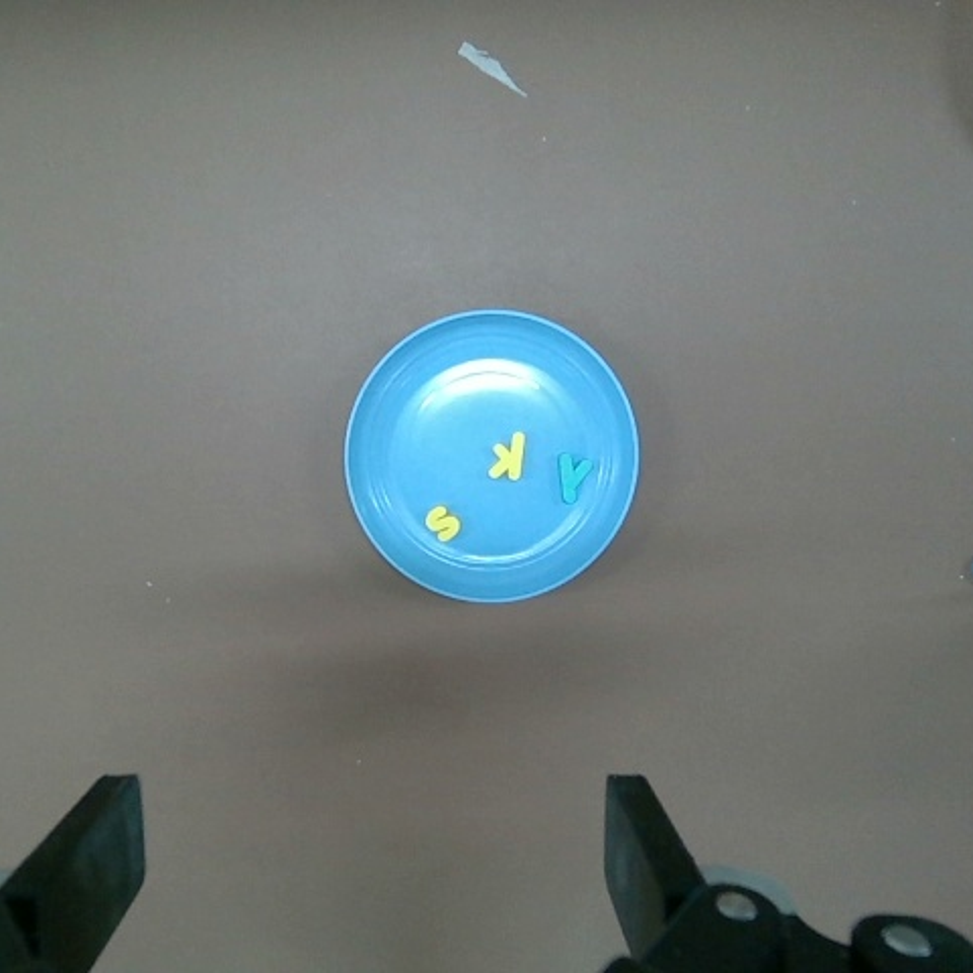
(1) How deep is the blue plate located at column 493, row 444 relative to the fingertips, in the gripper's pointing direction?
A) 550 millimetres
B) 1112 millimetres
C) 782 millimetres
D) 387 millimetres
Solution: D) 387 millimetres
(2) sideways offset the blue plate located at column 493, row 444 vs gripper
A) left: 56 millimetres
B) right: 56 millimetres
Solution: B) right: 56 millimetres
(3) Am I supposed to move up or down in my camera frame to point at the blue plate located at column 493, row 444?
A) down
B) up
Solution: B) up
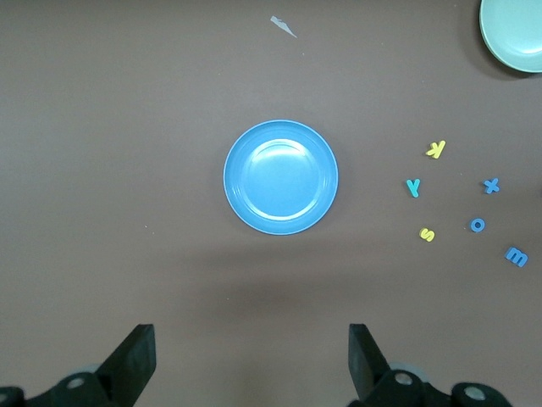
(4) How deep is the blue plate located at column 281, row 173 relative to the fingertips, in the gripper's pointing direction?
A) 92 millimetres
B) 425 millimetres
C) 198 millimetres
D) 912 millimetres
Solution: B) 425 millimetres
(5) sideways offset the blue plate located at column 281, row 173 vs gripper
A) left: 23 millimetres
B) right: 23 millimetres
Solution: B) right: 23 millimetres
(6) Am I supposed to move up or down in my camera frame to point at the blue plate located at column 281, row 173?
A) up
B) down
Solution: A) up
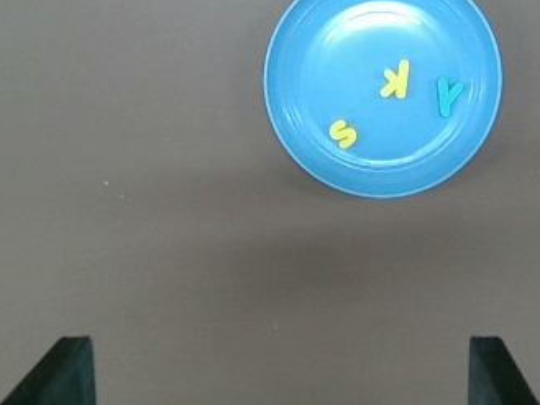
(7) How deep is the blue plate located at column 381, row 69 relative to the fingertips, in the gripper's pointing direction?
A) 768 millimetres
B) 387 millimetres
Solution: B) 387 millimetres
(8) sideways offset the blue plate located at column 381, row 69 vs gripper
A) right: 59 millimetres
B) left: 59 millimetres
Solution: A) right: 59 millimetres
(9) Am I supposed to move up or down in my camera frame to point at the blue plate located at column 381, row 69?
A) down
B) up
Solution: B) up
